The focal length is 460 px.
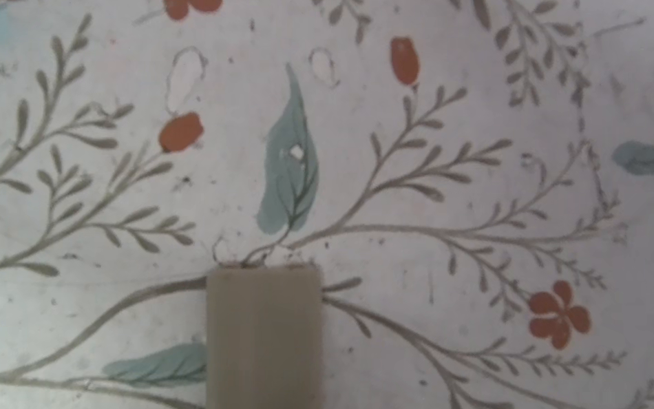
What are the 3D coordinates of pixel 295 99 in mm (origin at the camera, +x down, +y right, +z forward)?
(-20, -7, 99)

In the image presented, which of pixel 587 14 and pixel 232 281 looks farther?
pixel 587 14

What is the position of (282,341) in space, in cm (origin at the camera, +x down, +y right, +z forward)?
(2.6, -0.9, 9.1)

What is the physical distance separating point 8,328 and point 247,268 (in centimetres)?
5.0

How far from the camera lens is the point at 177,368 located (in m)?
0.091

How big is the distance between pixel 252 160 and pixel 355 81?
1.06 inches

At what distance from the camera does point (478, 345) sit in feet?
0.345

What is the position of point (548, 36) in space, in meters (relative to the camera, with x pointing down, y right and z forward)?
(-0.034, 0.047, 0.111)

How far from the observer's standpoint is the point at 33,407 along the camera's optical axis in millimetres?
84

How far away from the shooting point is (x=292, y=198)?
0.320ft

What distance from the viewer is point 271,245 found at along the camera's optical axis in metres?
0.096

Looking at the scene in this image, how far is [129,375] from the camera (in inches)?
3.50

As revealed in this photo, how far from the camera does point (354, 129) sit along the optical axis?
10.1 cm

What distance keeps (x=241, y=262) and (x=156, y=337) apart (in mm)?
23

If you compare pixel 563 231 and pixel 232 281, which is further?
pixel 563 231

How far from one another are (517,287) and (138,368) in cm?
8.4

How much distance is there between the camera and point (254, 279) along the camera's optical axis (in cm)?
9.1

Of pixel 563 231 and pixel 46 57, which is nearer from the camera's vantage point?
pixel 46 57

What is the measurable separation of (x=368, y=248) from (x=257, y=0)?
0.054m

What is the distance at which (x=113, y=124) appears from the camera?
90 mm

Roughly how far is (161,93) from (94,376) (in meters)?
0.056
